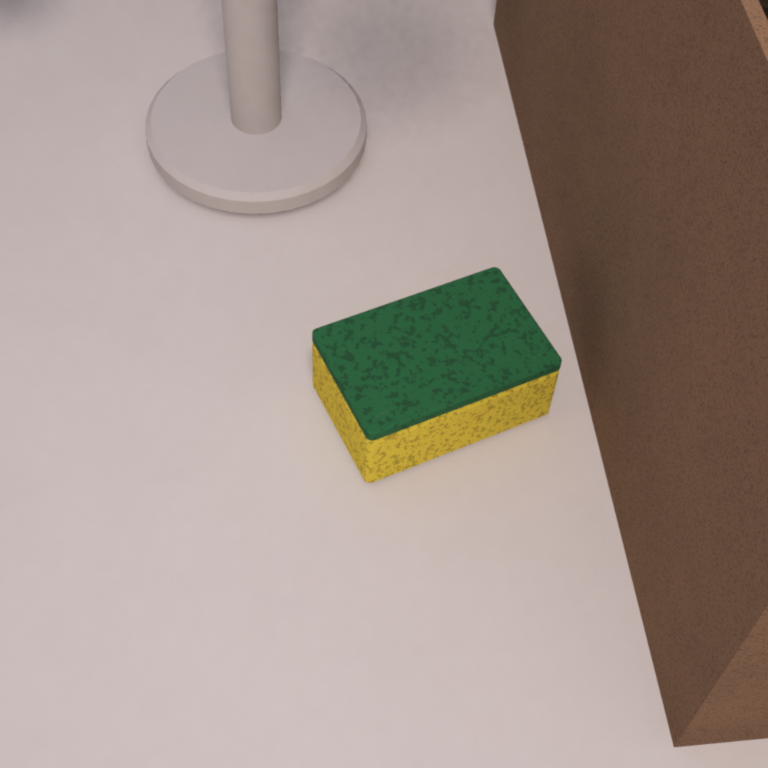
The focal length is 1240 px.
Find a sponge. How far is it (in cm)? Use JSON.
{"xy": [433, 372], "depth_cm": 48.6}
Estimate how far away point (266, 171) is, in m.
0.580
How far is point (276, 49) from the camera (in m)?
0.562
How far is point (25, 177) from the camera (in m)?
0.592
